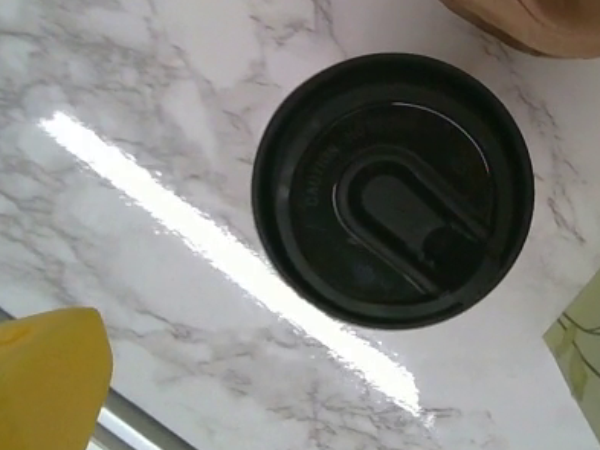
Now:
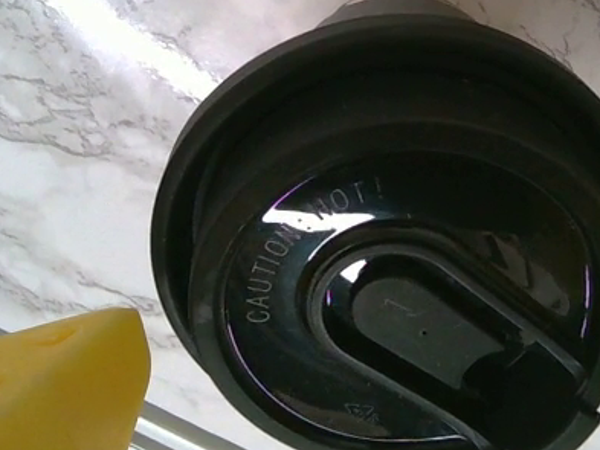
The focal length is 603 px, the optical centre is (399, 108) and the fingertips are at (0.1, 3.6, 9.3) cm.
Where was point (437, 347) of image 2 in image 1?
[408, 221]
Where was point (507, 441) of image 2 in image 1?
[447, 284]
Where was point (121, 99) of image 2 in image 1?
[193, 158]
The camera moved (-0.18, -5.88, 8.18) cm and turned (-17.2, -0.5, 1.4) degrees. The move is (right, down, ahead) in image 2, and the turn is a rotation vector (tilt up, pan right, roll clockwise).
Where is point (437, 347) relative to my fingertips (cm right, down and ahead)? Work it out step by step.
Match in image 1: (408, 221)
Lens distortion: small
Corrected for the turn = (408, 221) rotated by (17.2, 0.5, -1.4) degrees = (414, 38)
Parallax in y = 38 - 347 = -309 px
Pixels from centre = 38 - 108 = -70 px
Depth = (focal length * move down - pixels from centre * move ahead) / parallax = (603 * (-5.88) - (-70) * 8.18) / (-309) = (-3545.64 - (-572.6)) / (-309) = -2973.04 / (-309) = 9.6 cm
Right of the camera = (x - centre x) * depth / focal length = (437 - 399) * 9.6 / 603 = 0.6 cm
Down from the camera = (y - centre y) * depth / focal length = (347 - 108) * 9.6 / 603 = 3.8 cm
From the fingertips = (right, down, depth) - fingertips = (0.6, 3.8, 9.6) - (0.1, 3.6, 9.3) = (0.5, 0.2, 0.3) cm
Is that point where the fingertips would close? yes
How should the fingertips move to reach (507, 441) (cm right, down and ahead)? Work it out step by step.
Match in image 1: (447, 284)
Lens distortion: small
Corrected for the turn = (447, 284) rotated by (17.2, 0.5, -1.4) degrees = (452, 97)
Parallax in y = 97 - 441 = -344 px
Pixels from centre = 97 - 108 = -11 px
Depth = (focal length * move down - pixels from centre * move ahead) / parallax = (603 * (-5.88) - (-11) * 8.18) / (-344) = (-3545.64 - (-89.98)) / (-344) = -3455.66 / (-344) = 10.0 cm
Right of the camera = (x - centre x) * depth / focal length = (507 - 399) * 10.0 / 603 = 1.8 cm
Down from the camera = (y - centre y) * depth / focal length = (441 - 108) * 10.0 / 603 = 5.5 cm
From the fingertips = (right, down, depth) - fingertips = (1.8, 5.5, 10.0) - (0.1, 3.6, 9.3) = (1.7, 1.9, 0.7) cm
Is that point where the fingertips would close? no
